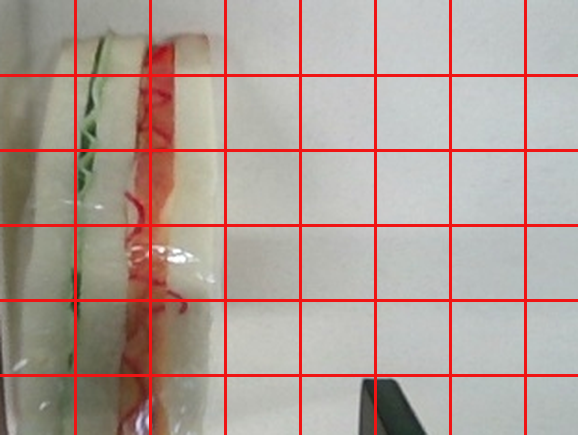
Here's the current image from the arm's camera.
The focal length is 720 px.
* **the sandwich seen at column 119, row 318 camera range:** 0.178 m.
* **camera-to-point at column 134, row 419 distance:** 0.170 m.
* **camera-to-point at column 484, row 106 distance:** 0.249 m.
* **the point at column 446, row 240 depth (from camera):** 0.266 m.
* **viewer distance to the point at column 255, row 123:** 0.240 m.
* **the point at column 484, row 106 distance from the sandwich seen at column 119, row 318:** 0.143 m.
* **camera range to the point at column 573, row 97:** 0.252 m.
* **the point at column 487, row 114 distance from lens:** 0.250 m.
